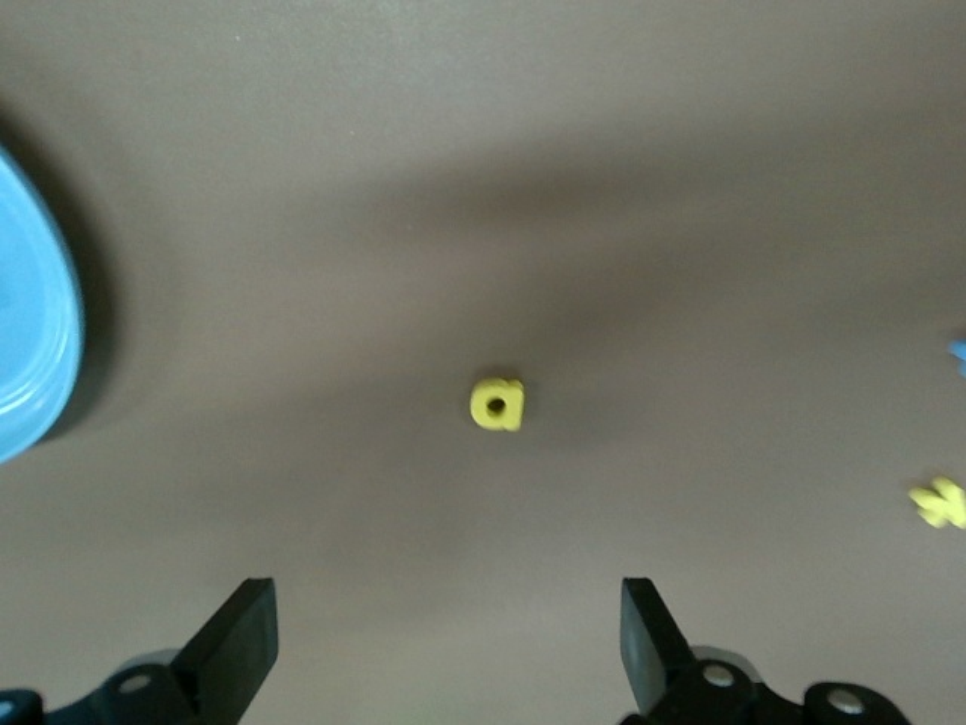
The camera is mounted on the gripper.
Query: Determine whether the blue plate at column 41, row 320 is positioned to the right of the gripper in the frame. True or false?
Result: false
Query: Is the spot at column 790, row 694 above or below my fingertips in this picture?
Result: below
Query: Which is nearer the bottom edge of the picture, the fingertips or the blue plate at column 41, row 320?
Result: the fingertips
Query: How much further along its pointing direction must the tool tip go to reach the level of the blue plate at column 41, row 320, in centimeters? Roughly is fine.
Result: 10 cm
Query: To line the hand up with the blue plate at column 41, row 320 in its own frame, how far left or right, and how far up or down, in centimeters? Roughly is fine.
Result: 19 cm left, then 8 cm up
